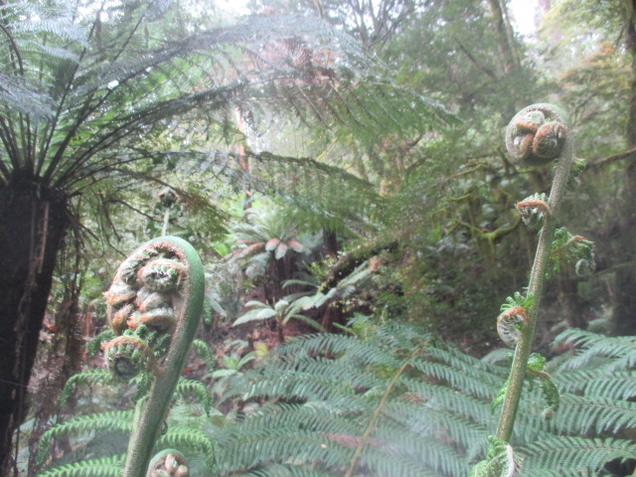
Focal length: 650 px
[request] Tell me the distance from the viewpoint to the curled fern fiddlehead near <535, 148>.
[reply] 624 mm or so.
